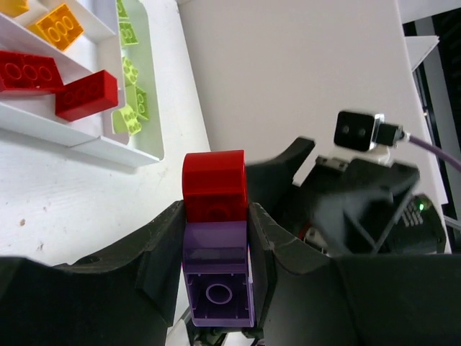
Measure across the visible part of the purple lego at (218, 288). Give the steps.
Physical size ≈ 5.5 cm
Opposite edges: (213, 222), (221, 326)
Apparent size = √((221 − 213)² + (326 − 222)²) = 104 px
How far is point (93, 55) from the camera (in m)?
0.361
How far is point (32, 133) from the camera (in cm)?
25.1
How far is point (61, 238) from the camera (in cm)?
26.7
